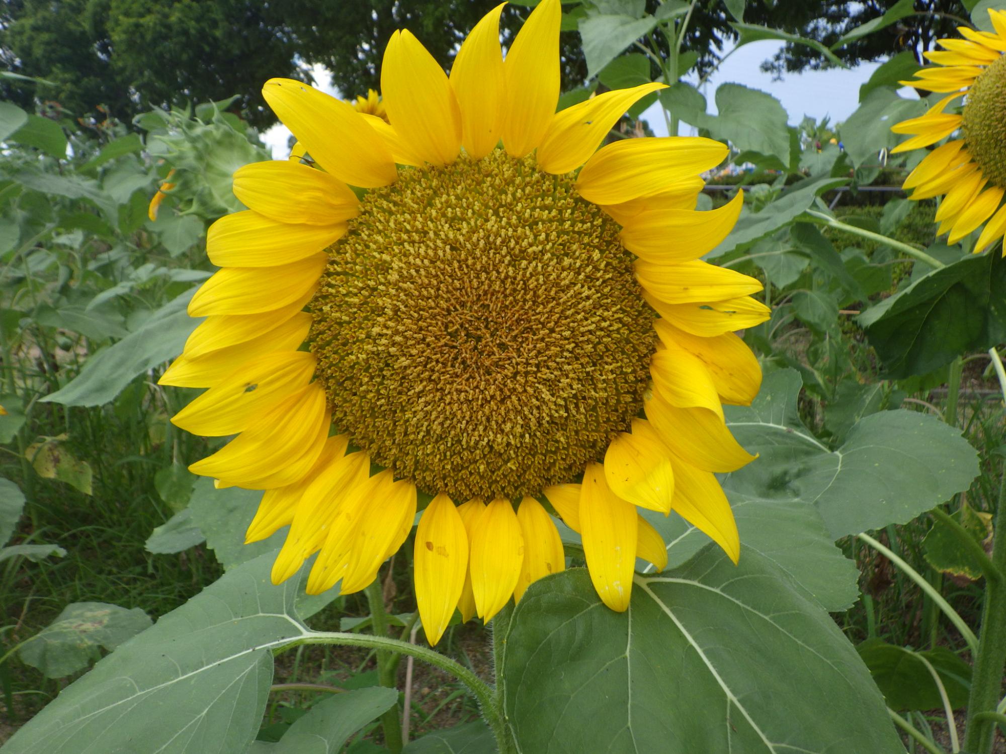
The estimated distance from the green leaf at (850,471) to the sunflower stem at (876,238) is 0.321 m.
The sunflower stem at (876,238) has a depth from the camera of 0.849 m.
The depth of the green leaf at (850,471) is 0.598 m.
Looking through the camera, the yellow petal at (607,538) is about 0.444 m away.
The 3D distance between the sunflower center disc at (483,328) and the yellow petal at (607,538) comes to 0.106 m.
Measured point to point, the surface at (347,222) and the surface at (458,167) are 0.057 m apart.
Seen from the camera, the sunflower center disc at (483,328) lies at a depth of 0.453 m.
